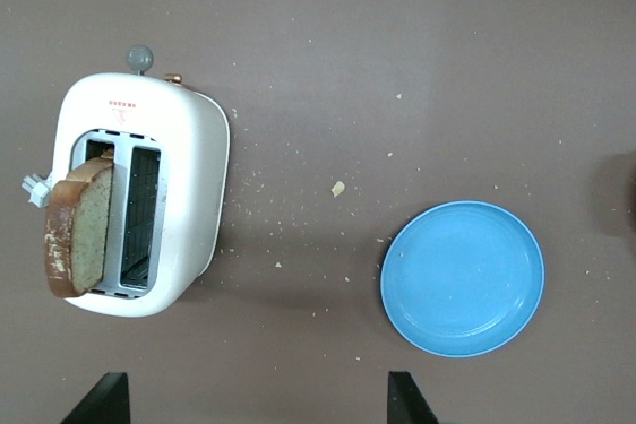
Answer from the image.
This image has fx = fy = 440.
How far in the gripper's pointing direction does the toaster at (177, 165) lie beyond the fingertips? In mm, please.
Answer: 226mm
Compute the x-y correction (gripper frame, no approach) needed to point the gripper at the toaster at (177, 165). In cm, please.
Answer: left: 8.6cm, up: 8.6cm
